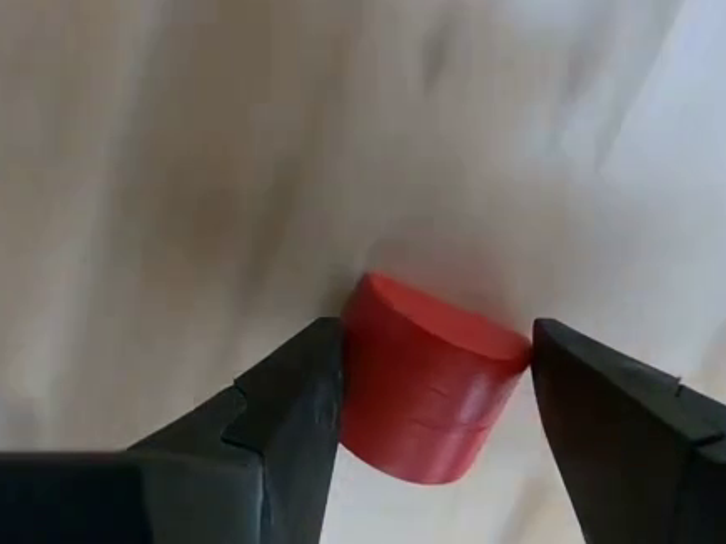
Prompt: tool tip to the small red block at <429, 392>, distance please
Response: around 0.014m

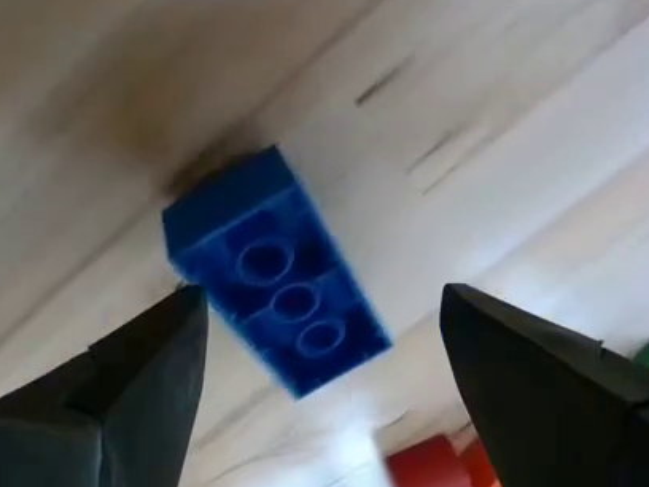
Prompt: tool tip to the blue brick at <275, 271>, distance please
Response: around 0.017m

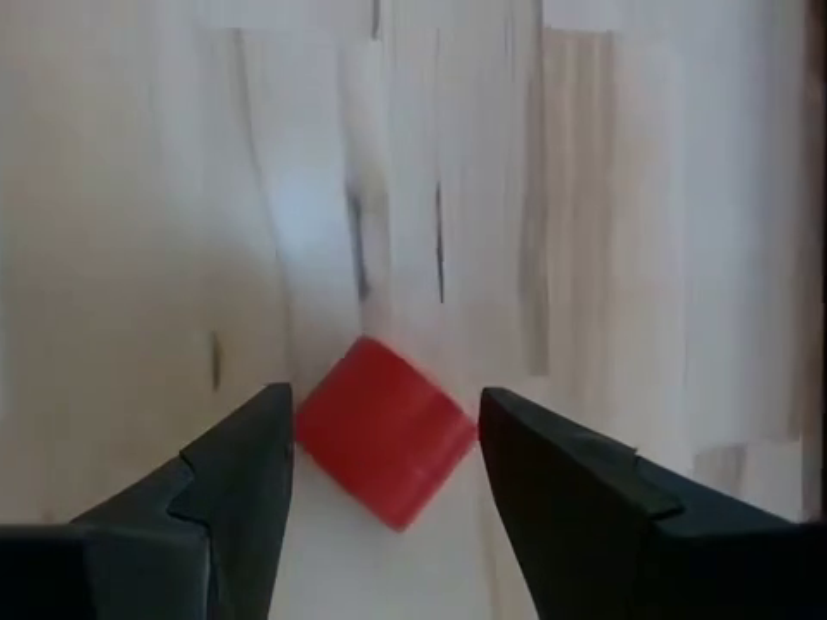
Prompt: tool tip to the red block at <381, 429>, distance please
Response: around 0.014m

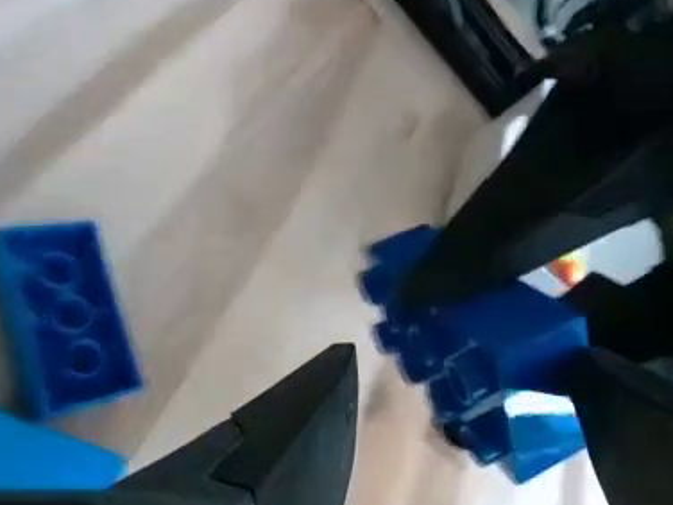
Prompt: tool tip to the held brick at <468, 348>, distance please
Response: around 0.005m

